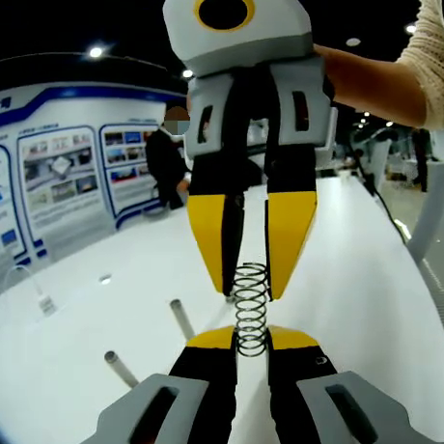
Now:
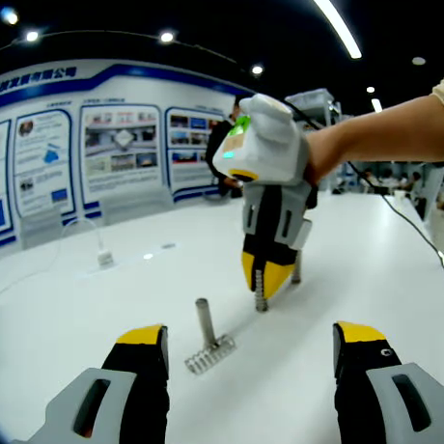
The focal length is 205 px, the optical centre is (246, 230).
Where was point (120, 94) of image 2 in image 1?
[53, 119]
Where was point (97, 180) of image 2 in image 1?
[41, 214]
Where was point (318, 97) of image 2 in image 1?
hidden
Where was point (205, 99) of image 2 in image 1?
[137, 111]
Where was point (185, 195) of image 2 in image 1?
[127, 214]
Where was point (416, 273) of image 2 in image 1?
[379, 258]
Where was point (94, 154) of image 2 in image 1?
[35, 188]
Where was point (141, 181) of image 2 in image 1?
[84, 208]
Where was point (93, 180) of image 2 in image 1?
[37, 216]
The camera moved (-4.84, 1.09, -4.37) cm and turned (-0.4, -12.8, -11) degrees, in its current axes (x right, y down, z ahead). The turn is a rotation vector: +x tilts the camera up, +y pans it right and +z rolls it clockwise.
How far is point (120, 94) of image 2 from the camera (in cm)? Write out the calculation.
Match in image 1: (53, 119)
Lens distortion: too large to triangulate
Depth by eye: about 147.3 cm
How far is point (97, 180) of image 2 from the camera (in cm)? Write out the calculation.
Match in image 1: (41, 214)
Lens distortion: too large to triangulate
Depth by eye: about 153.4 cm
